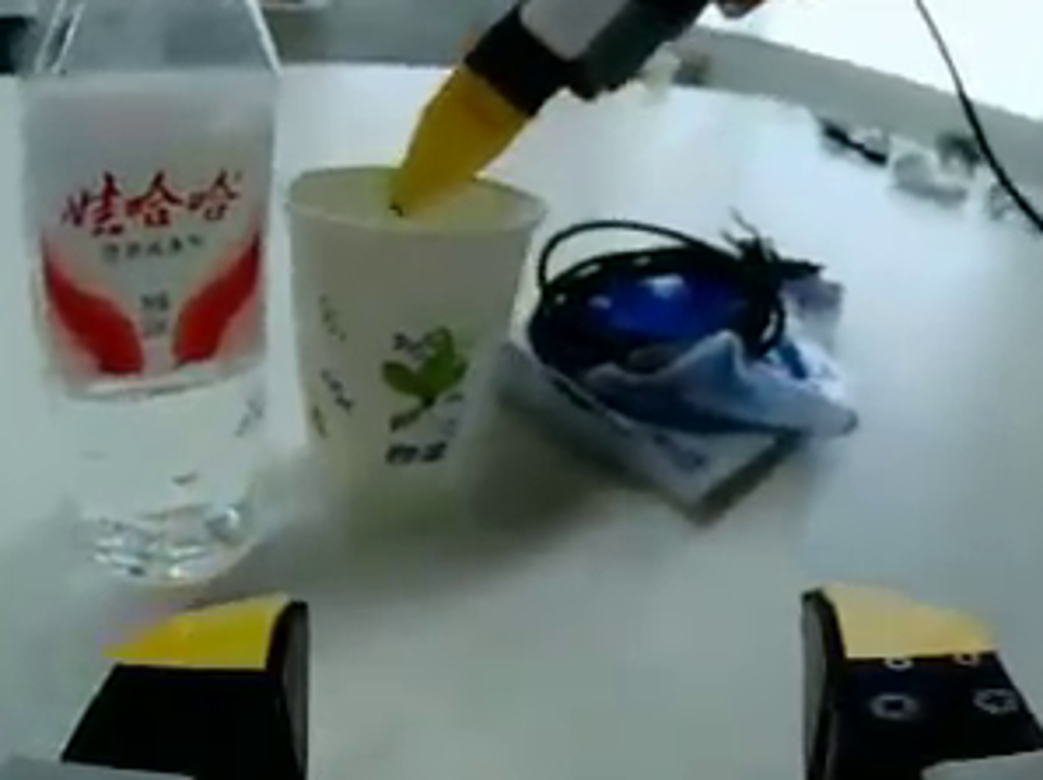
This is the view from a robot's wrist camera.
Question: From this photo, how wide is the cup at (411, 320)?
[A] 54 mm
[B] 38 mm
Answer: A

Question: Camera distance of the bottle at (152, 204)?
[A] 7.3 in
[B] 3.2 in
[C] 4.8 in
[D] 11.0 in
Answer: C

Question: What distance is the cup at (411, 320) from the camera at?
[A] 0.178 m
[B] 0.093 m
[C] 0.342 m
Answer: A

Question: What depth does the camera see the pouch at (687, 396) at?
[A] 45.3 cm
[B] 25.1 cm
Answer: B

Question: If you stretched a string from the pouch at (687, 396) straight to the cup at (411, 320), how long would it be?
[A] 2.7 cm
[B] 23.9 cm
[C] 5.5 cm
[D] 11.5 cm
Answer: D

